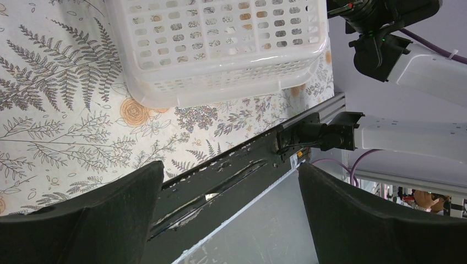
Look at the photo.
Does aligning the hand with the basket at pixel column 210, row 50 involve moving right? -> no
How far does the arm still need to advance before the fingertips are even with the basket (meters)? -> 0.115
